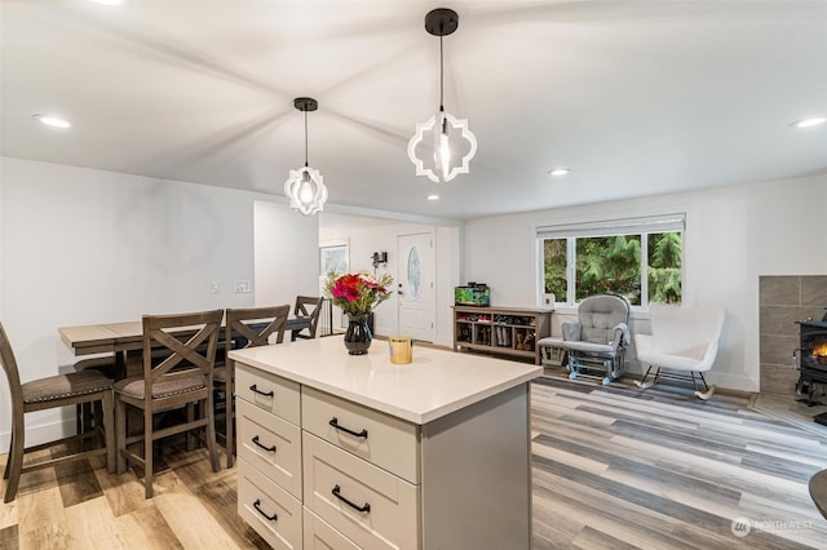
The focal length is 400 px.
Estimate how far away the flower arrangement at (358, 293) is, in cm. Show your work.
Endpoints: (325, 291), (392, 290)
Real span ≈ 31.8 cm
Span in the image = √((392 - 325)² + (291 - 290)²) = 67 px
Depth = focal length × real span / span in the image = 400 × 31.8 / 67 = 189.9 cm
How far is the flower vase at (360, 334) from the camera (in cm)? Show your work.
Endpoints: (358, 314), (358, 355)
Real span ≈ 19.9 cm
Span in the image = 355 - 314 = 41 px
Depth = focal length × real span / span in the image = 400 × 19.9 / 41 = 194.1 cm
